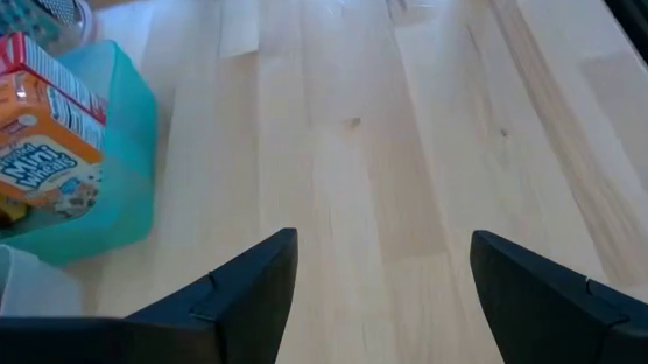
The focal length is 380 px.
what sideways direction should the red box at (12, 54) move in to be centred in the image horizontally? right
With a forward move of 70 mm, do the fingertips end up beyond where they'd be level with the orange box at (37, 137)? No
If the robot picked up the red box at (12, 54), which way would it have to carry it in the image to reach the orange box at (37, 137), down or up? down
